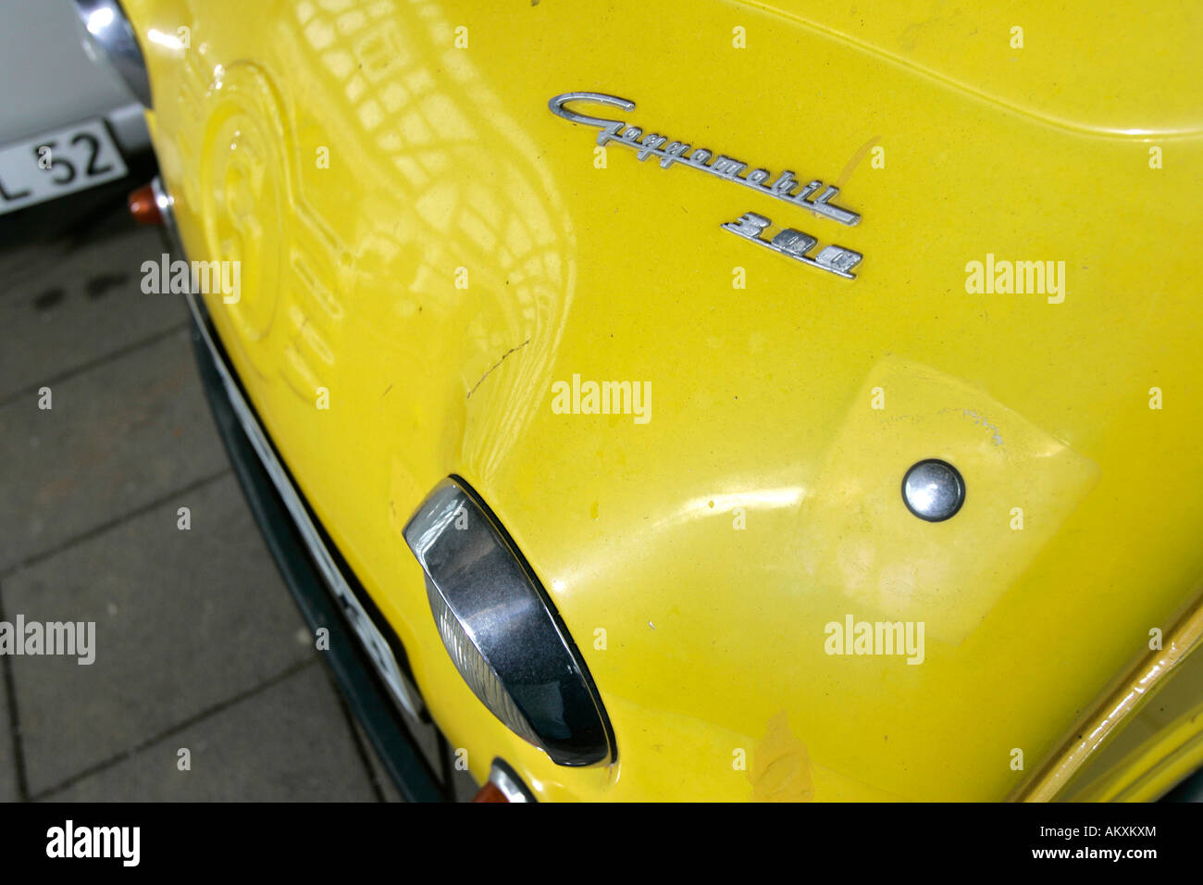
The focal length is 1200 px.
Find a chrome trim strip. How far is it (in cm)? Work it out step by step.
Location: (308, 529)
Edges: (156, 193), (413, 716)
Apparent span = √((413 − 156)² + (716 − 193)²) = 583 px
Real span ≈ 42.7 cm
Depth = focal length × real span ÷ apparent span = 1200 × 42.7 ÷ 583 = 87.9 cm
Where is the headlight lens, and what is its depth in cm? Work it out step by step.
Location: (505, 629)
Edges: (428, 499), (588, 764)
Apparent span = √((588 − 428)² + (764 − 499)²) = 310 px
Real span ≈ 17.3 cm
Depth = focal length × real span ÷ apparent span = 1200 × 17.3 ÷ 310 = 67.0 cm
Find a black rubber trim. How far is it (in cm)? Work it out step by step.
Location: (321, 604)
Edges: (192, 330), (426, 800)
Apparent span = √((426 − 192)² + (800 − 330)²) = 525 px
Real span ≈ 40.6 cm
Depth = focal length × real span ÷ apparent span = 1200 × 40.6 ÷ 525 = 92.8 cm
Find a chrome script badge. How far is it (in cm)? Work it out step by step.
Location: (701, 158)
Edges: (548, 103), (858, 218)
Apparent span = √((858 − 548)² + (218 − 103)²) = 331 px
Real span ≈ 19.0 cm
Depth = focal length × real span ÷ apparent span = 1200 × 19.0 ÷ 331 = 68.9 cm
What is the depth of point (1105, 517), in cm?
62.3
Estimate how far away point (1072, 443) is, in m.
0.620
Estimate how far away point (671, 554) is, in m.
0.655
